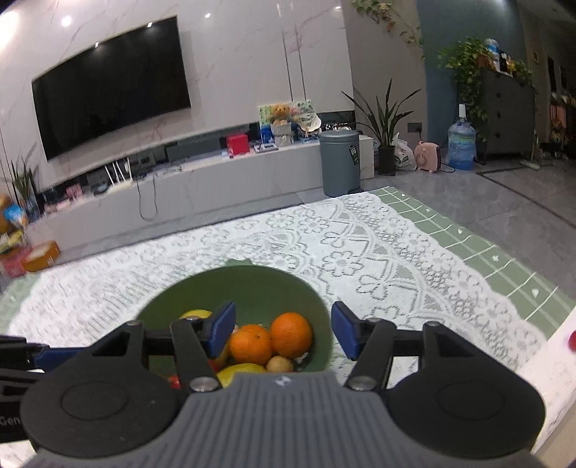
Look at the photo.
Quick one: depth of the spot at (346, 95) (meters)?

around 1.788 meters

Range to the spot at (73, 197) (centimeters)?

around 160.6 centimeters

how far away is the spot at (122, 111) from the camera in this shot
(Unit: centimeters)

around 140.5 centimeters

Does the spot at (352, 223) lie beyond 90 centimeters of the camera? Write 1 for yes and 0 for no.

0

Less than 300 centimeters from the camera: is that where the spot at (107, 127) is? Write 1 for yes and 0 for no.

1

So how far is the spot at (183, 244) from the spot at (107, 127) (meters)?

around 1.553 meters

